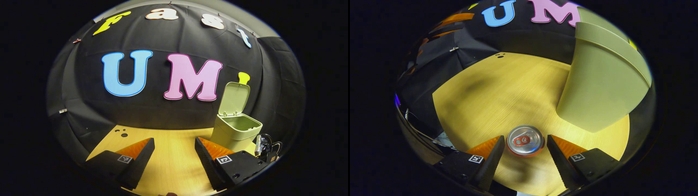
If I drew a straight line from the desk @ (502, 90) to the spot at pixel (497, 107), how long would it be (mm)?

Somewhere around 94mm.

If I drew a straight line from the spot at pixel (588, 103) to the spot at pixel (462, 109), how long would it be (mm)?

Somewhere around 394mm.

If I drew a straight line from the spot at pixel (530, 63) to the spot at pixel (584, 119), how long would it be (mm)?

Somewhere around 447mm.

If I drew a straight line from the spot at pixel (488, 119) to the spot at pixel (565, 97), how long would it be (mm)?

Somewhere around 230mm.

